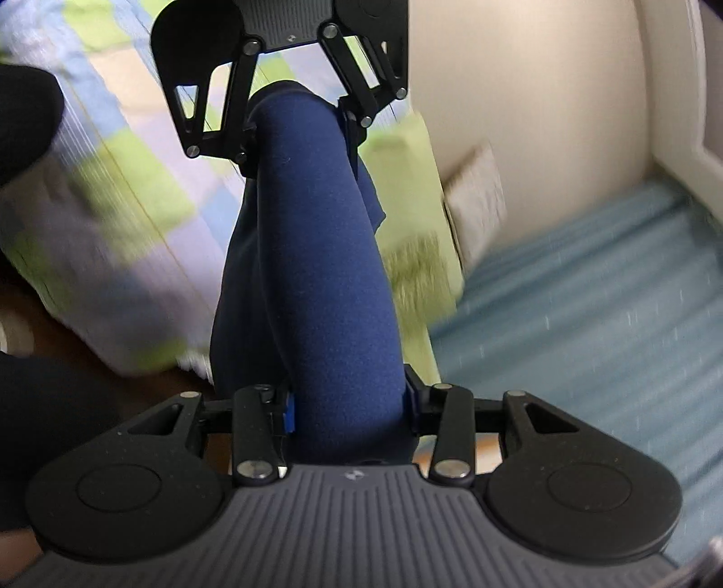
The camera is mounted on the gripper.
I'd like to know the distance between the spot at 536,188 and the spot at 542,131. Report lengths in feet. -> 1
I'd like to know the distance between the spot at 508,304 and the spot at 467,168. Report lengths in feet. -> 2
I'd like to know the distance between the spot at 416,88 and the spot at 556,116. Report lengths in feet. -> 2
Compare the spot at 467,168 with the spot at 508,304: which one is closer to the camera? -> spot at 467,168
